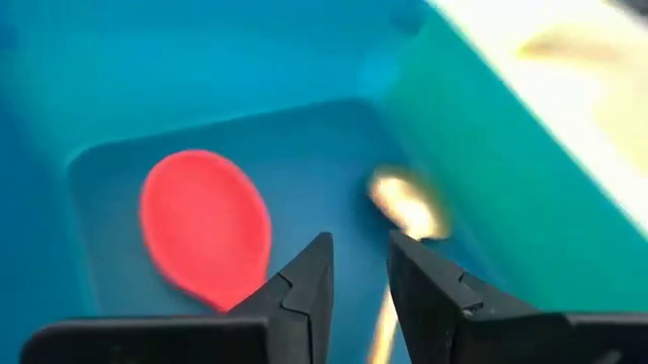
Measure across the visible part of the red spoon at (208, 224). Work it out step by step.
True size ≈ 5.1 cm
Opposite edges: (154, 263), (257, 190)
Size in the image = √((257 - 154)² + (263 - 190)²) = 126 px
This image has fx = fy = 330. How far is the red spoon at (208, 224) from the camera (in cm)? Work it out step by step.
Depth = focal length · true size / size in the image = 330 · 5.1 / 126 = 13.4 cm
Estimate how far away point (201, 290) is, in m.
0.12
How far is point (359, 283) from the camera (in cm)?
15.1
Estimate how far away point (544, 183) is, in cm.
14.3
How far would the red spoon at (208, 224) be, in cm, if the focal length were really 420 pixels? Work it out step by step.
Depth = focal length · true size / size in the image = 420 · 5.1 / 126 = 17.0 cm
